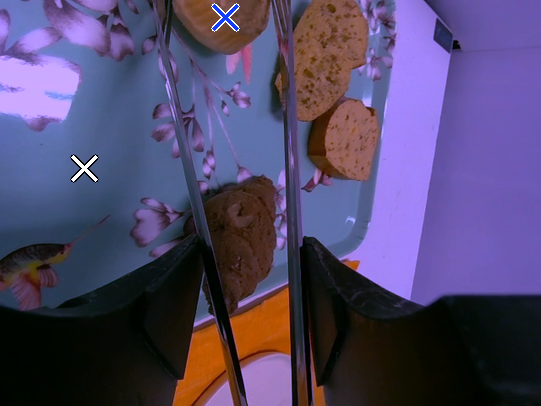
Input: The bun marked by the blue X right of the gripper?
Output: no
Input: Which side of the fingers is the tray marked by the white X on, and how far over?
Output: left by 9.5 cm
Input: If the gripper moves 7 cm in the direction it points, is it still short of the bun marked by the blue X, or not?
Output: yes
